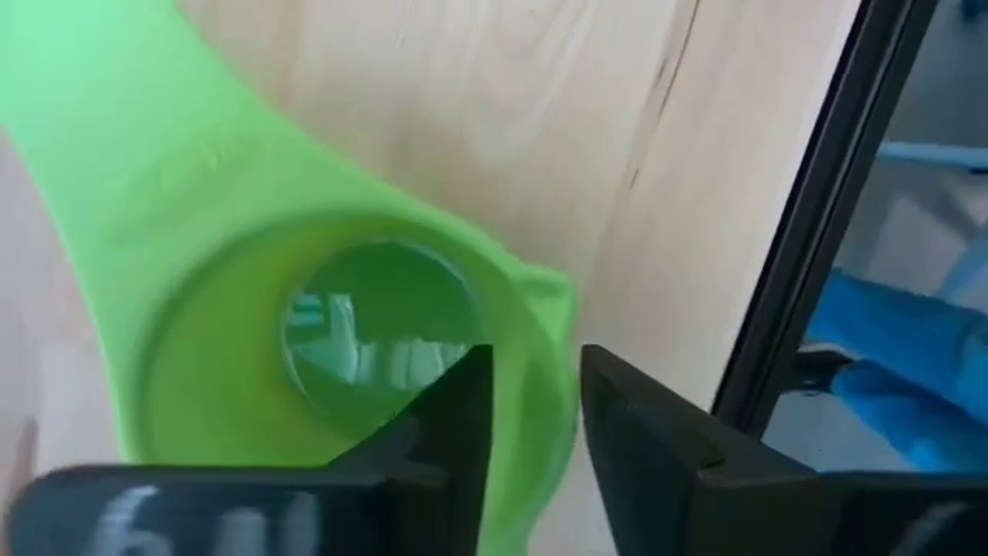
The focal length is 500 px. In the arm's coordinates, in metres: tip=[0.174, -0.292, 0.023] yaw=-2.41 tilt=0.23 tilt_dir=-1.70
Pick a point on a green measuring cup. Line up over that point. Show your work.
Green measuring cup: pixel (294, 292)
Going straight down, the gripper lands at: (543, 369)
Gap right in the image ≈ -0.056 m
Gap up in the image ≈ 0.014 m
Image right, in the arm's axes = (cos(yaw), sin(yaw)) = (cos(-2.41), sin(-2.41)) = (-0.744, -0.668)
Image up, in the arm's axes = (-sin(yaw), cos(yaw)) = (0.668, -0.744)
Move = gap right × image right + gap up × image up = -0.056 × (-0.744, -0.668) + 0.014 × (0.668, -0.744) = (0.051, 0.027) m
Goal = tip + move = (0.174, -0.292) + (0.051, 0.027) = (0.225, -0.265) m
Length of the move = √(0.051² + 0.027²) = 0.058 m
Lined up before the move (within 0.02 m)? 0.058 ≥ 0.02, so no
